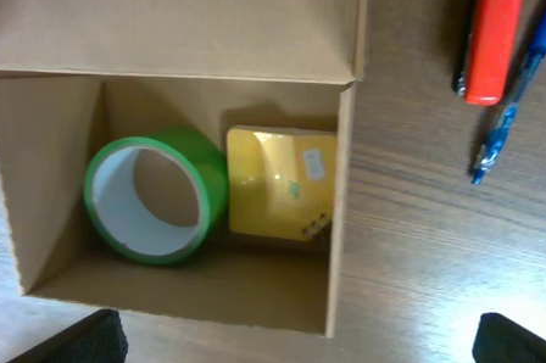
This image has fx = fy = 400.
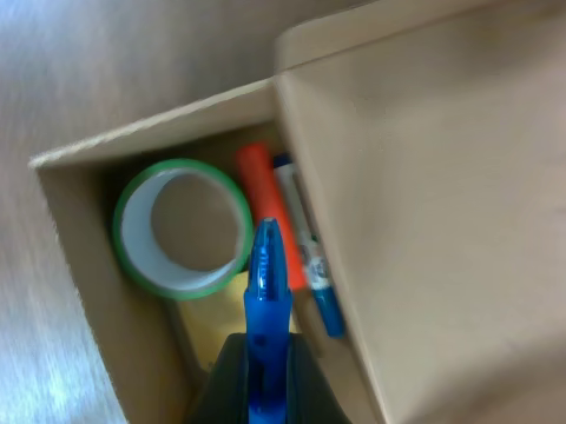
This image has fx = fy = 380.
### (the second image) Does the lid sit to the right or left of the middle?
Right

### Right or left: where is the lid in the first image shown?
Left

